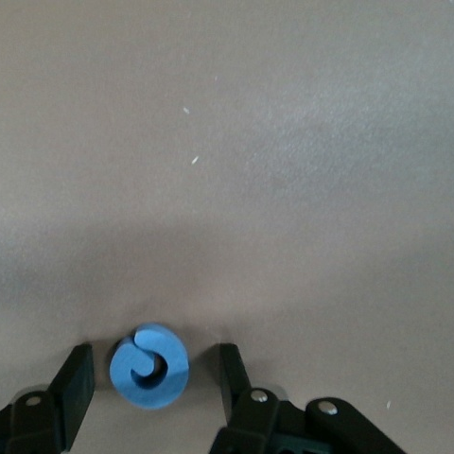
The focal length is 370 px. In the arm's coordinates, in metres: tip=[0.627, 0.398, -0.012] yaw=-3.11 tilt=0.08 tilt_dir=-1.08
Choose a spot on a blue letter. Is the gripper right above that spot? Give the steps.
Blue letter: pixel (149, 367)
Spot straight below the gripper: (154, 361)
Offset right in the image ≈ 0.000 m
Offset up in the image ≈ 0.005 m
Image right, in the arm's axes = (cos(yaw), sin(yaw)) = (cos(-3.11), sin(-3.11)) = (-1.000, -0.032)
Image up, in the arm's axes = (-sin(yaw), cos(yaw)) = (0.032, -1.000)
Move = offset right × image right + offset up × image up = 0.000 × (-1.000, -0.032) + 0.005 × (0.032, -1.000) = (0.000, -0.005) m
New position = tip + move = (0.627, 0.398) + (0.000, -0.005) = (0.627, 0.393) m
Length of the move = √(0.000² + (-0.005)²) = 0.005 m
Lined up (within 0.02 m)? 0.005 < 0.02, so yes
